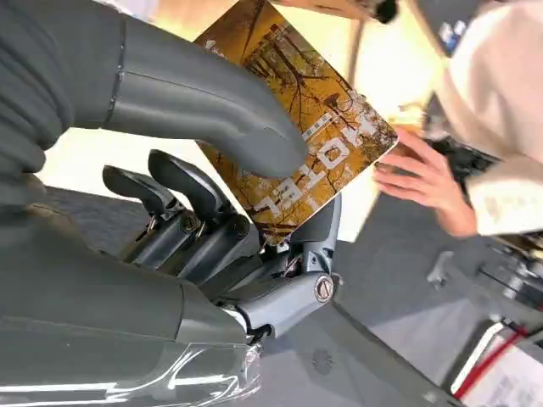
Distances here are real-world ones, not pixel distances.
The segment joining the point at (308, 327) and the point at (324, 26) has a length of 125.7 cm.
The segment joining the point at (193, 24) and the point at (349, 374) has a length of 129.1 cm.
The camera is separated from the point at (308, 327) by 147.4 cm.
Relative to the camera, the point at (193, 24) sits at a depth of 34.9 cm.
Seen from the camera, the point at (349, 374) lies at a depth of 130.5 cm.
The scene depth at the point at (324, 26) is 44.8 cm.
